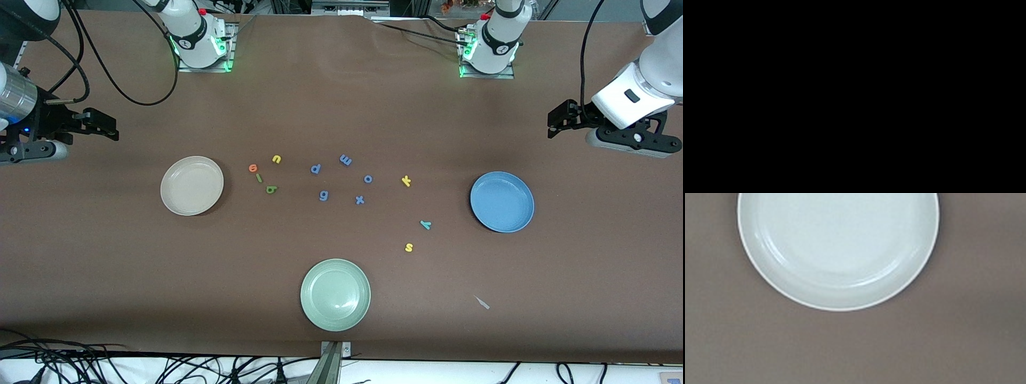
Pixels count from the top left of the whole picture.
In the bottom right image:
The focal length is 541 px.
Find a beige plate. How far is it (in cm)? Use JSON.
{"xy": [838, 213], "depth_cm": 55.2}
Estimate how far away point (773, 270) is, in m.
0.563
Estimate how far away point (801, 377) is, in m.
0.605
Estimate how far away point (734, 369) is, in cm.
60.5
